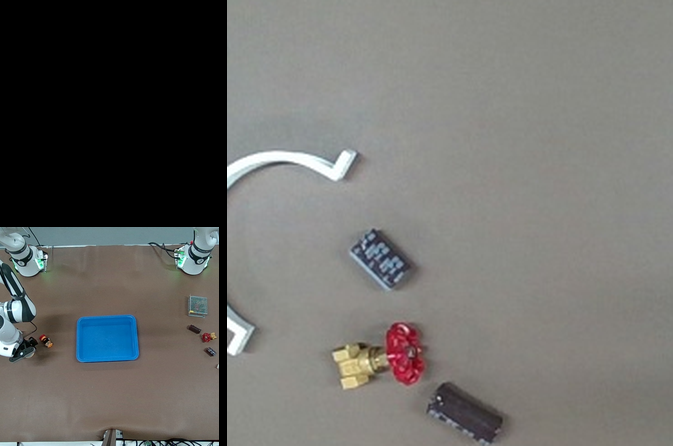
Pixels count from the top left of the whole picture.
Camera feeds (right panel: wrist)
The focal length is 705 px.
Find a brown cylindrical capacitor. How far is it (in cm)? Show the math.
Position in the image: (469, 412)
Edge pixels: (432, 394), (500, 432)
Span in pixels = √((500 − 432)² + (432 − 394)²) = 78 px
Real span ≈ 6.6 cm
Depth = focal length × real span / span in pixels = 705 × 6.6 / 78 = 59.7 cm
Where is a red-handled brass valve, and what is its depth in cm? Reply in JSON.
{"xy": [382, 359], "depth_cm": 59.2}
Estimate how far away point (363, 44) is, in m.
0.580
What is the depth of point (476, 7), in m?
0.573
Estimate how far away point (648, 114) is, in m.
0.579
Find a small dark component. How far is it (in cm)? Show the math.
Position in the image: (382, 258)
Edge pixels: (359, 237), (403, 282)
Span in pixels = √((403 − 359)² + (282 − 237)²) = 63 px
Real span ≈ 5.2 cm
Depth = focal length × real span / span in pixels = 705 × 5.2 / 63 = 58.2 cm
